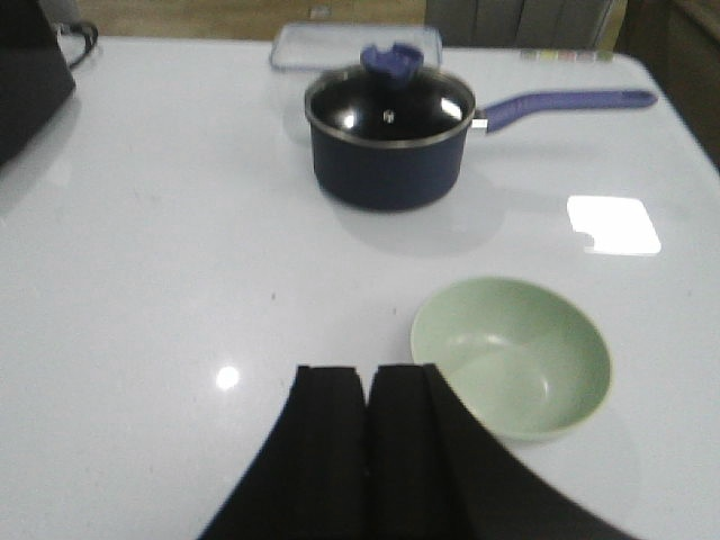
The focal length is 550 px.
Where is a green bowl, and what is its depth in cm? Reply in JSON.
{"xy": [519, 353], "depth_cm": 43.6}
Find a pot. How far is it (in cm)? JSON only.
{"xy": [390, 118], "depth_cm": 52.1}
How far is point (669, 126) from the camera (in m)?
0.688
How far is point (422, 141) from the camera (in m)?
0.507
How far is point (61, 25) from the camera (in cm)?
84.2
